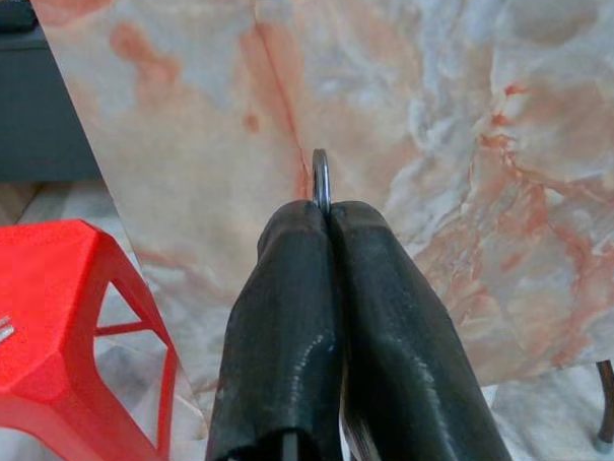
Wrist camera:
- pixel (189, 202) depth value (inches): 12
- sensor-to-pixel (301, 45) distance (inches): 10
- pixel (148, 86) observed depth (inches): 10
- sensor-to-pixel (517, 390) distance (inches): 33
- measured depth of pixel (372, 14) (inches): 10
